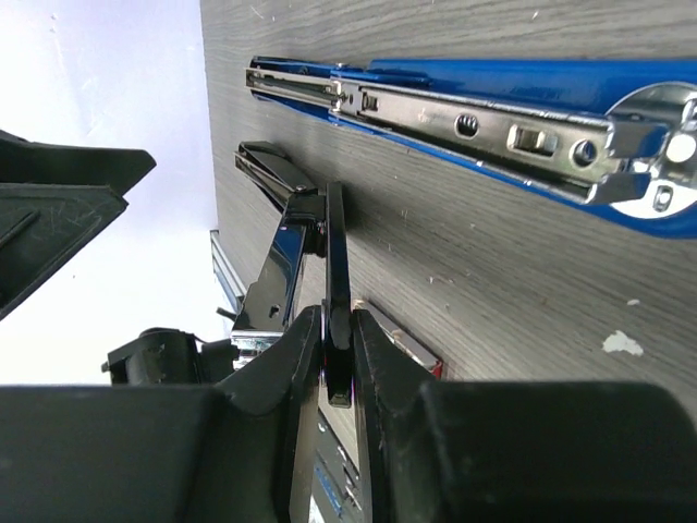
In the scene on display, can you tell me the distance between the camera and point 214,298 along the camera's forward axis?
2.535 ft

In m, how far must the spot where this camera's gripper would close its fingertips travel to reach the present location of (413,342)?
0.07

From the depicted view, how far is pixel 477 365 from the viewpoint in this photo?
0.17m

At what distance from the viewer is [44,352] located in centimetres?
67.6

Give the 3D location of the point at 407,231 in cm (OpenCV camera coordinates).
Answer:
(3.0, -1.6, 19.9)

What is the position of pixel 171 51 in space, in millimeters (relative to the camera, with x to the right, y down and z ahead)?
(-236, -296, 585)

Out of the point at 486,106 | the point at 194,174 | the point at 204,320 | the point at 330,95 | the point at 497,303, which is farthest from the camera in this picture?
the point at 204,320

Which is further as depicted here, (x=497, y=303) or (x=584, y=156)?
(x=497, y=303)

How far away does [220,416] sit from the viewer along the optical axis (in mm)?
39

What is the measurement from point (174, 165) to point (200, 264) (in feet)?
0.57

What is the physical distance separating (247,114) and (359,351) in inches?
14.32

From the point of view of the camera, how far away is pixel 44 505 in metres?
0.03

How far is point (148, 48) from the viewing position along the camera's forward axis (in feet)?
1.88

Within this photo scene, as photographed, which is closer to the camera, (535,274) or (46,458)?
(46,458)

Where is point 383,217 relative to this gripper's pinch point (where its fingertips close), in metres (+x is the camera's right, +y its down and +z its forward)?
(0.023, -0.042, 0.066)

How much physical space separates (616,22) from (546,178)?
0.152 feet

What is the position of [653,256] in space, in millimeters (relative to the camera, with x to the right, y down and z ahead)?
(76, -2, 104)

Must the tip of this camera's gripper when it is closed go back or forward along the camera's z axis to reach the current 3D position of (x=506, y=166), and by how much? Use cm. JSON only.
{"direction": "back", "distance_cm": 4.4}

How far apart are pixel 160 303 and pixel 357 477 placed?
54.5 cm

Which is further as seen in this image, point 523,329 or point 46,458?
point 523,329

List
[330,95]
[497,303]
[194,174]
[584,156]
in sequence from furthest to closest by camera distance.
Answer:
[194,174] → [330,95] → [497,303] → [584,156]

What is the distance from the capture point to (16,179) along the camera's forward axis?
0.881 ft

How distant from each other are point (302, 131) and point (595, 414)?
0.937ft

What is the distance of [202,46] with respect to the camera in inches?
23.69

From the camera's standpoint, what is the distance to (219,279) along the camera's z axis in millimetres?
716

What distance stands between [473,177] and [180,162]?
59.0 cm

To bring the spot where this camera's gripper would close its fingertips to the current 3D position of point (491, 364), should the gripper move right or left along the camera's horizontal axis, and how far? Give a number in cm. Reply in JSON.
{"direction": "right", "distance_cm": 5.8}
